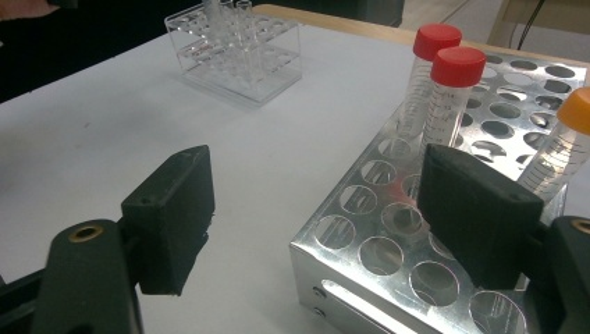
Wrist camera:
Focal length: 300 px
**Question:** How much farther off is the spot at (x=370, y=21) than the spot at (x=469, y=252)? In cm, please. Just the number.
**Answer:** 156.7

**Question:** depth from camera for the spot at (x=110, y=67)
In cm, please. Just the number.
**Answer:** 46.0

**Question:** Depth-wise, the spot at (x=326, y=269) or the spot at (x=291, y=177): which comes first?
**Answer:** spot at (x=326, y=269)

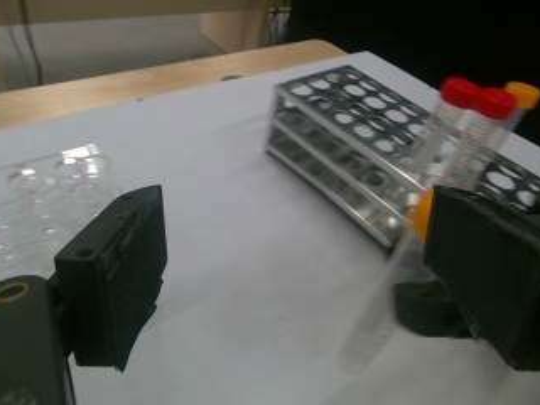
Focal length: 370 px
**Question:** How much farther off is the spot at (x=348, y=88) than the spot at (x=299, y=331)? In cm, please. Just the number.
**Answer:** 9.5

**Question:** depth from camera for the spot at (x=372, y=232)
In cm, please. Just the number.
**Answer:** 29.6

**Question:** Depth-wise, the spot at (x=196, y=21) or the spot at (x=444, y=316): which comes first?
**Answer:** spot at (x=444, y=316)

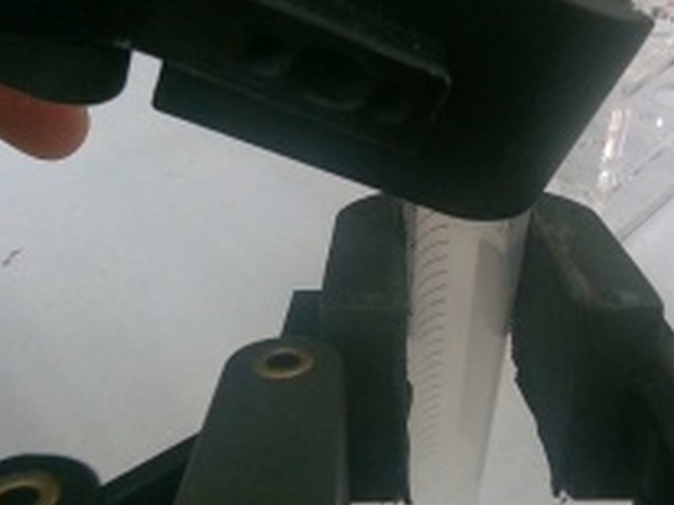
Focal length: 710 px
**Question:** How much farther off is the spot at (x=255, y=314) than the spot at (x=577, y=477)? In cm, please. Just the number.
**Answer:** 15.9

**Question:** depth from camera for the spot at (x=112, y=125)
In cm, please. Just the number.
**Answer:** 32.4

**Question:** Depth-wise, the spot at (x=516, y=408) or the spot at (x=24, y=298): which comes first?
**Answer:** spot at (x=516, y=408)

